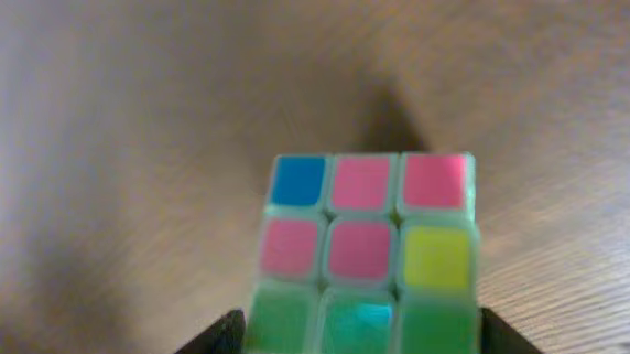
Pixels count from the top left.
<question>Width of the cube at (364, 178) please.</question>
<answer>approx. 1.6 cm</answer>
